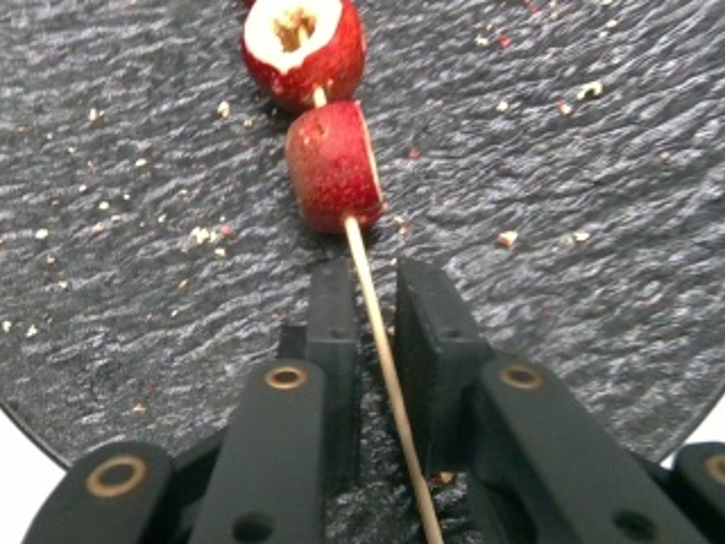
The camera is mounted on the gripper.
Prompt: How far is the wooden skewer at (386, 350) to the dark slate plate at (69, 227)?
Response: Approx. 3.2 in.

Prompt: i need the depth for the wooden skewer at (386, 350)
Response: Approx. 3.5 in.

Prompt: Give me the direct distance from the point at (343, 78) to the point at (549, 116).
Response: Approx. 2.3 in.

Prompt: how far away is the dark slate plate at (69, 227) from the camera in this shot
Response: Approx. 4.4 in.

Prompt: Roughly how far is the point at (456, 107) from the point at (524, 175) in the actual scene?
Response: Approx. 1.1 in.

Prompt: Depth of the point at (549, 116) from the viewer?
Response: Approx. 5.4 in.

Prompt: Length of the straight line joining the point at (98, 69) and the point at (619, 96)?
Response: Approx. 5.6 in.

